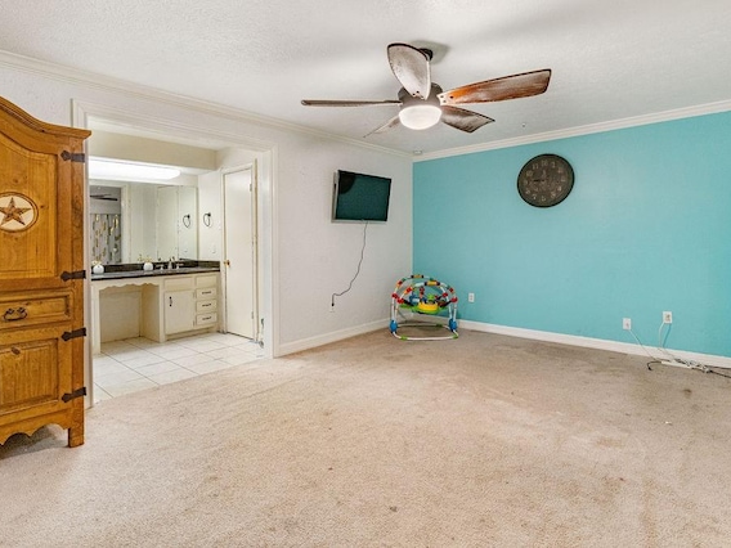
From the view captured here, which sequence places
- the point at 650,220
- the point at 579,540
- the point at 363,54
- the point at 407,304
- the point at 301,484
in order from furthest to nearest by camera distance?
the point at 407,304
the point at 650,220
the point at 363,54
the point at 301,484
the point at 579,540

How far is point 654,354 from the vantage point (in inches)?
161

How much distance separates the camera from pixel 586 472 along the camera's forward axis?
6.83 ft

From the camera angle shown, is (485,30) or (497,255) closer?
(485,30)

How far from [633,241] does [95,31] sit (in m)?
4.65

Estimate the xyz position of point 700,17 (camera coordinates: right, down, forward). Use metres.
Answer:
(1.76, -1.35, 2.22)

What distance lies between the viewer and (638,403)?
9.73 ft

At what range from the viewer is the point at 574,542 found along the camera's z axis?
5.24ft

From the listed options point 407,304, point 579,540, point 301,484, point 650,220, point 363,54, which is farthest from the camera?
point 407,304

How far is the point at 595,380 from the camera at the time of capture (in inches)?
135

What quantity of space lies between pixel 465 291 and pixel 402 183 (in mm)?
1673

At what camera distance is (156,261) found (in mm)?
5413

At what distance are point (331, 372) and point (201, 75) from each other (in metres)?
2.51

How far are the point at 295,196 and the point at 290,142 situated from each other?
0.54 metres

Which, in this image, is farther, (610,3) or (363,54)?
(363,54)

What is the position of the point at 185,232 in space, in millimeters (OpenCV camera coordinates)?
(-2409, -562, 5630)

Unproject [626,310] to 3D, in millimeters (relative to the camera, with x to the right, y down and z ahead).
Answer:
(2620, 368, 4247)

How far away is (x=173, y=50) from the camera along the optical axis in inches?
100.0

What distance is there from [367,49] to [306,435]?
235 centimetres

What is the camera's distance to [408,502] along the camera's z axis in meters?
1.85

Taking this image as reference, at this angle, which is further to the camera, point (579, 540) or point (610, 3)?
point (610, 3)

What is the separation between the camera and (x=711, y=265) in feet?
12.4

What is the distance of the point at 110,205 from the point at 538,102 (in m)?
4.69
